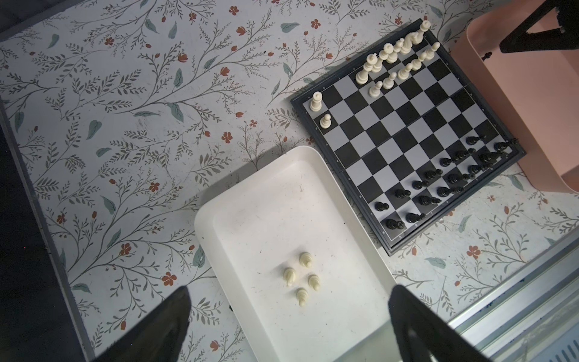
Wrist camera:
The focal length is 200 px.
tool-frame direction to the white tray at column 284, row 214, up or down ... Down.
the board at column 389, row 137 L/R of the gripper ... Right.
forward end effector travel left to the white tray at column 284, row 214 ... 18 cm.
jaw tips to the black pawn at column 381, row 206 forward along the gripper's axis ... 17 cm.
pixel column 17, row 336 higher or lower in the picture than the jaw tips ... Lower.
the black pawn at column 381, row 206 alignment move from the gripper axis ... 13 cm to the right / 6 cm down.
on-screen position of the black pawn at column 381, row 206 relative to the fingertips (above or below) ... Above.
